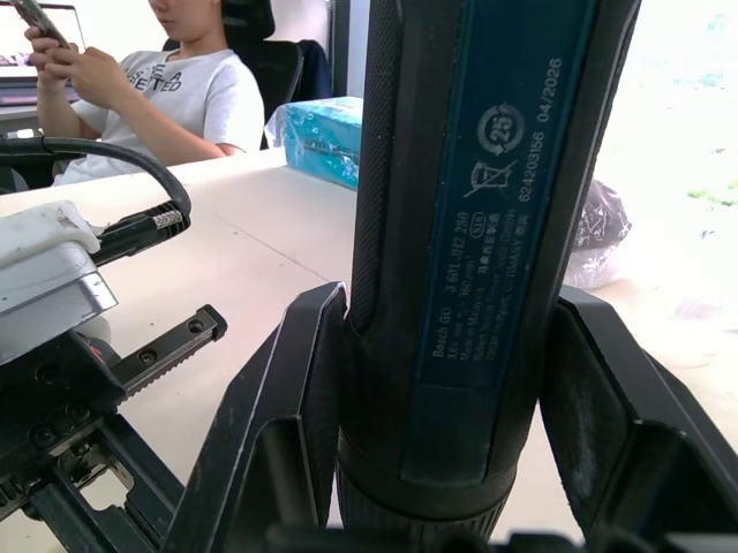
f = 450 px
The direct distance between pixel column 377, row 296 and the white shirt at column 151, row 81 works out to 109.8 centimetres.
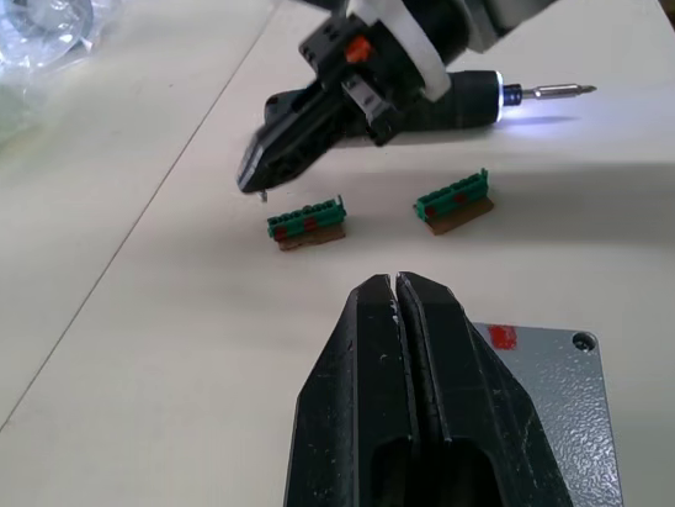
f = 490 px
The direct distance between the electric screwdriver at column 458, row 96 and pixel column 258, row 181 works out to 15.3 centimetres.
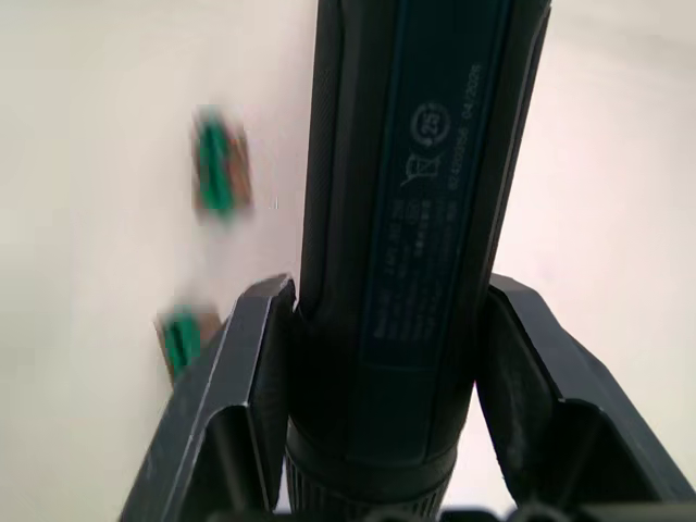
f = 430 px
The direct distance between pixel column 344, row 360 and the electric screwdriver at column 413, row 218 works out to 2.7 centimetres.
